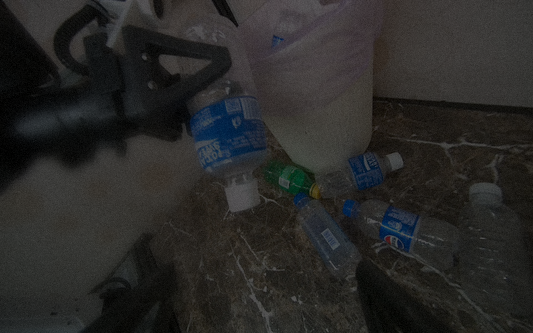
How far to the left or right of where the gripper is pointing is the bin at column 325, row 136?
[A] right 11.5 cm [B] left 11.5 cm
A
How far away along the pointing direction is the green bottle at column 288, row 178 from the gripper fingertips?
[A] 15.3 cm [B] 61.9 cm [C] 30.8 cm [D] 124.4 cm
C
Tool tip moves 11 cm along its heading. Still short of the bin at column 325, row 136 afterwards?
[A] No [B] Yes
B
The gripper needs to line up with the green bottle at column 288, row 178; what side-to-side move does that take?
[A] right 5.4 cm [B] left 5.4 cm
A
